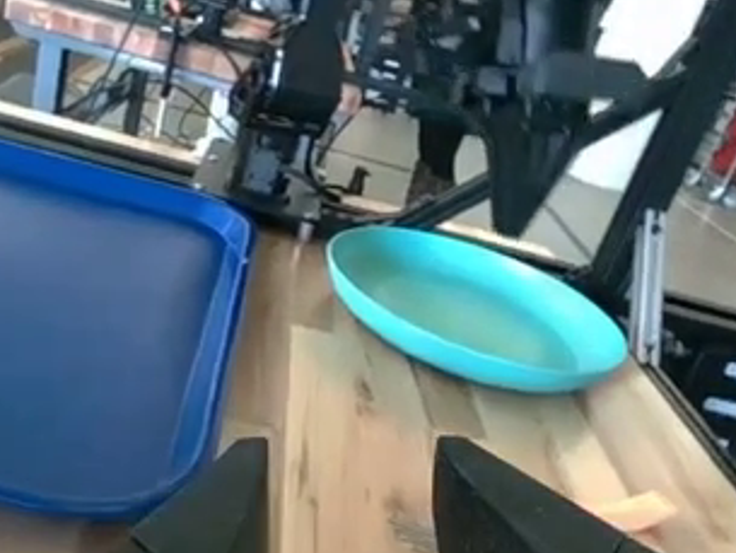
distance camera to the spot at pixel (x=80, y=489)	13.4 inches.
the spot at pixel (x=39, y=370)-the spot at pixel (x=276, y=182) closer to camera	The spot at pixel (x=39, y=370).
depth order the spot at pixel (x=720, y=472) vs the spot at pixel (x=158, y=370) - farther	The spot at pixel (x=720, y=472).
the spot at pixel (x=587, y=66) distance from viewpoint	15.7 inches.
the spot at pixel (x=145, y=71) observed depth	67.8 inches.
